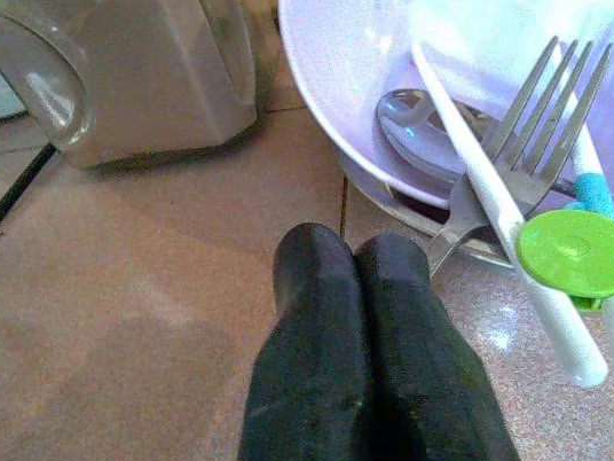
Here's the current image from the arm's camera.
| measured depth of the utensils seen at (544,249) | 0.103 metres |
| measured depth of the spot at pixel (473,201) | 0.128 metres |
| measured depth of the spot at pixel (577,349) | 0.089 metres |
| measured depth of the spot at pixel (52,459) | 0.147 metres |
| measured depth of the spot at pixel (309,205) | 0.200 metres |
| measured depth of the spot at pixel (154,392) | 0.155 metres |
